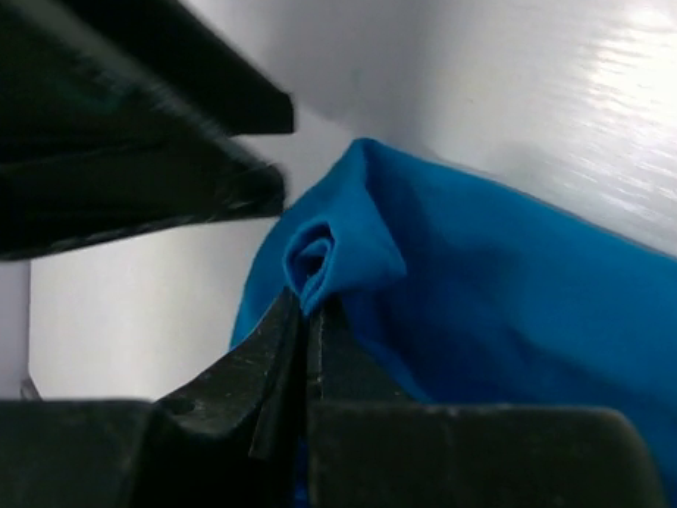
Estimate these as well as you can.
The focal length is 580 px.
- Point <59, 341> closer than 20 centimetres to the lens?
(1) Yes
(2) No
- 2
- I need to know: is point <254, 416> nearer the camera than point <502, 269> is?
(1) Yes
(2) No
- 1
- quick check: point <502, 8> or point <639, 350> closer to cam?
(1) point <502, 8>
(2) point <639, 350>
- 2
- distance from camera to point <444, 316>?
(1) 9.6 centimetres
(2) 15.3 centimetres
- 2
- Next, the distance between point <639, 350> and point <502, 269>.
(1) 1.7 centimetres
(2) 3.6 centimetres
(3) 7.5 centimetres
- 2
- How much is the distance from point <539, 173> to point <502, 8>?
(1) 4.4 centimetres
(2) 2.0 centimetres
(3) 3.0 centimetres
- 1
- Looking at this photo, what's the depth of point <539, 173>?
(1) 14.2 centimetres
(2) 27.4 centimetres
(3) 3.8 centimetres
(4) 7.3 centimetres
- 1
